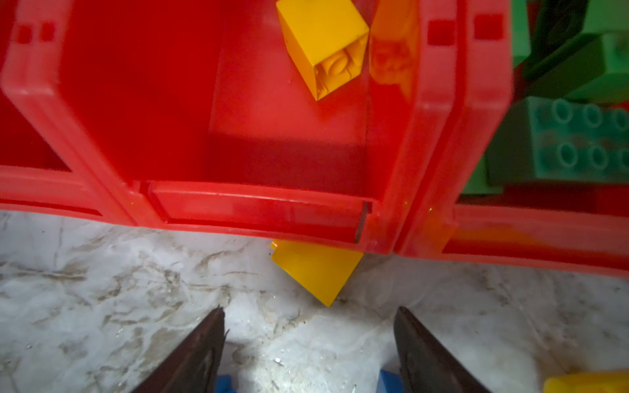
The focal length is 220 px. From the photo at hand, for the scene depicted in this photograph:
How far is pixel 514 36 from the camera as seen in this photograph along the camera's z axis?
9.5cm

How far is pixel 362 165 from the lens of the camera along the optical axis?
12.8 centimetres

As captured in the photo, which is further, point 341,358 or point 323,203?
point 341,358

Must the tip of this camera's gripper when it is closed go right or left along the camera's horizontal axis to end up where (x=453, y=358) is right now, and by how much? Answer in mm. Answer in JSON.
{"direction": "right", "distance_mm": 44}

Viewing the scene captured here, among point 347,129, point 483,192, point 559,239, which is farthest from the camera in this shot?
point 347,129

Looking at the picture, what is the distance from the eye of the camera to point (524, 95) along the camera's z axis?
0.121m

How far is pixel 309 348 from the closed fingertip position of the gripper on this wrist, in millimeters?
43

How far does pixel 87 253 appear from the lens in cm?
14.4

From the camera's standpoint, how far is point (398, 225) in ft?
0.269

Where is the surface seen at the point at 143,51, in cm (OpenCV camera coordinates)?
(-6.9, -5.5, 9.1)

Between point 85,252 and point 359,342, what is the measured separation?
0.594 feet

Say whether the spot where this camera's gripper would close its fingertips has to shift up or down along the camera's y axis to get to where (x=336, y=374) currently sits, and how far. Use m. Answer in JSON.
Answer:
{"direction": "down", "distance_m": 0.042}

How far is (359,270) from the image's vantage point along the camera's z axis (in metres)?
0.125

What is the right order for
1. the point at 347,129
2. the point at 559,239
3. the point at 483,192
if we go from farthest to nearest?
1. the point at 347,129
2. the point at 483,192
3. the point at 559,239

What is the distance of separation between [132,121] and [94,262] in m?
0.111

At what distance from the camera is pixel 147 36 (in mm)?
92

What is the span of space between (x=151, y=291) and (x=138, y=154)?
89 millimetres

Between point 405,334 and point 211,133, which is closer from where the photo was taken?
point 405,334

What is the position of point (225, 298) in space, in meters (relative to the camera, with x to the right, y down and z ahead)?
(-0.051, 0.058, 0.131)

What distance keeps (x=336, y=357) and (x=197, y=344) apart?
8.2 centimetres

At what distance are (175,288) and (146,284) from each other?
0.064ft

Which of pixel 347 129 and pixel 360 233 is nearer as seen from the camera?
pixel 360 233

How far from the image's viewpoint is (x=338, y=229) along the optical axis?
93mm

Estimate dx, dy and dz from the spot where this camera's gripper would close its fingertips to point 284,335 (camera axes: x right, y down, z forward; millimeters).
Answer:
(-14, 25, 31)

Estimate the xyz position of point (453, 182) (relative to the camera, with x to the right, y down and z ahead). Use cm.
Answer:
(4.3, -0.3, 6.6)

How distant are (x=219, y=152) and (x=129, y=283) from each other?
0.315ft

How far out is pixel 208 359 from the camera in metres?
0.079
